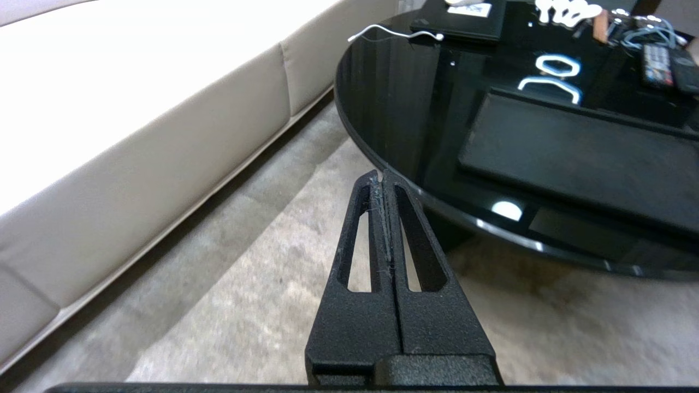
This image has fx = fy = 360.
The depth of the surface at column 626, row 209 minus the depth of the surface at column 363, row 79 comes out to -27.3 centimeters.
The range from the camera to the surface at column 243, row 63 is 90.3 centimeters.
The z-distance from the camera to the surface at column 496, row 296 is 88.4 centimeters.
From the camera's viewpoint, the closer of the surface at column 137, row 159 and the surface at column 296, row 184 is the surface at column 137, row 159.
